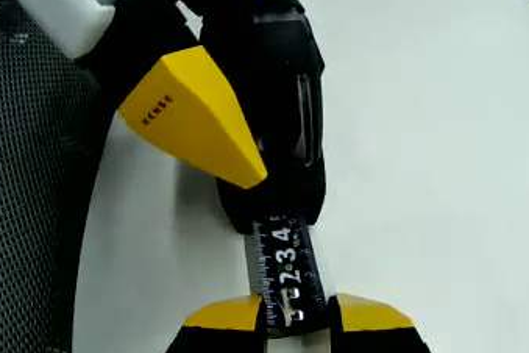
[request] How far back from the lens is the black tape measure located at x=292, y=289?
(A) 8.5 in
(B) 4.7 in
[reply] (B)
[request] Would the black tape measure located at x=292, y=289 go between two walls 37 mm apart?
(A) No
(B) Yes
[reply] (B)
